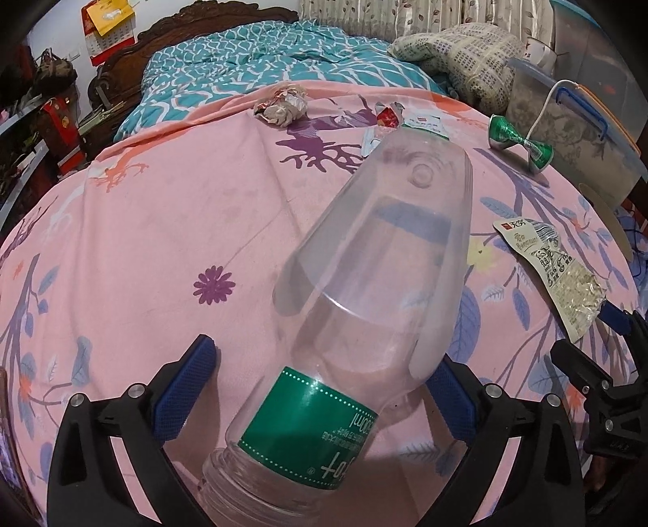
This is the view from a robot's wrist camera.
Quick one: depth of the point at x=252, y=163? Looks like 21.1 cm.
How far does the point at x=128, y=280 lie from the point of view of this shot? The camera is 13.4 cm from the point at x=128, y=280.
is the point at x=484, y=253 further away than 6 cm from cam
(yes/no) Yes
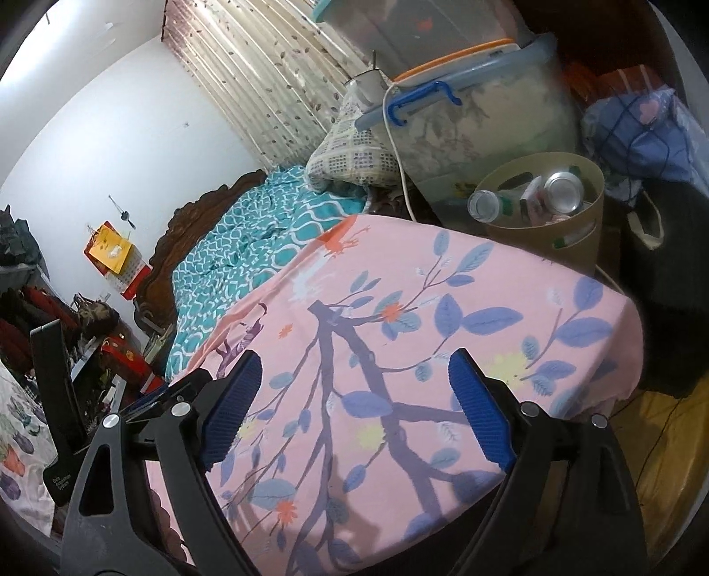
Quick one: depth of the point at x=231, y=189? Looks like 218.3 cm.
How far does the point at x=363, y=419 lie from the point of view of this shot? The camera is 21.7 cm from the point at x=363, y=419.
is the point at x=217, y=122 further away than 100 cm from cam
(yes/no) Yes
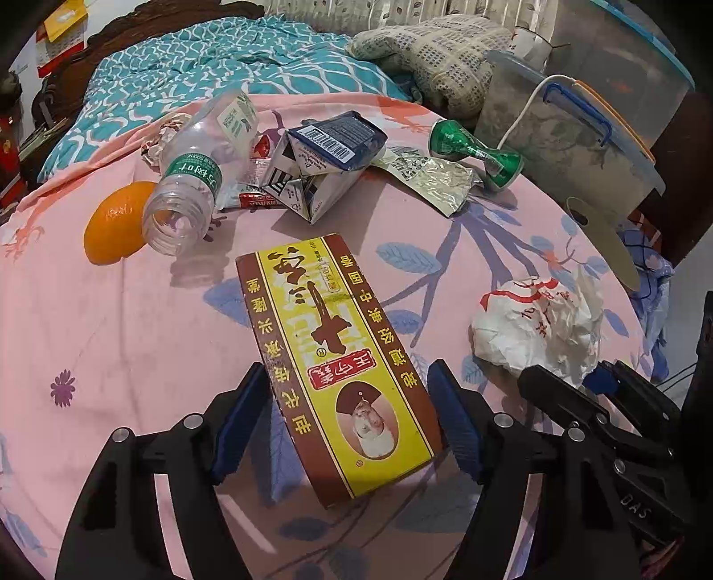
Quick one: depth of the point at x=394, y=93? Looks like 53.0 cm.
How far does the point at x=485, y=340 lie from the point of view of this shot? The camera is 13.0 cm from the point at x=485, y=340.
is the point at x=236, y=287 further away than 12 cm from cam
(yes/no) Yes
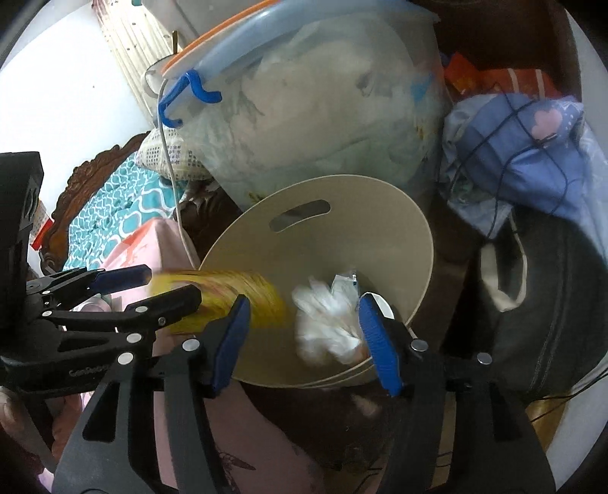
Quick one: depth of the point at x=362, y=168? Looks like 23.6 cm.
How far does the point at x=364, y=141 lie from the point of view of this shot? The camera is 21.0 cm from the point at x=364, y=141.
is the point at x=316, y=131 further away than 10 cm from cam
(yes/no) Yes
